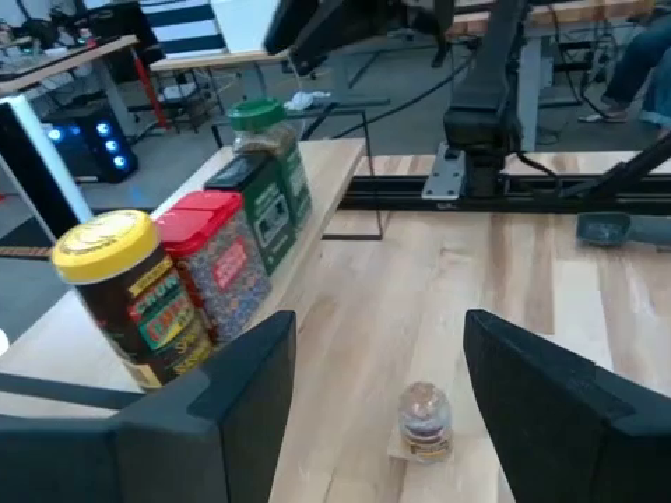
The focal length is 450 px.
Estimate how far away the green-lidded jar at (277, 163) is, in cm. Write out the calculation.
Actual size ≈ 10.7 cm
Opposite edges: (244, 102), (307, 220)
Size in pixels = √((307 - 244)² + (220 - 102)²) = 134 px
Distance from the camera = focal length × actual size / size in pixels = 450 × 10.7 / 134 = 35.9 cm
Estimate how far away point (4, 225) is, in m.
3.028
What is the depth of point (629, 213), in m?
0.567
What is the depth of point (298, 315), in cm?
53.6
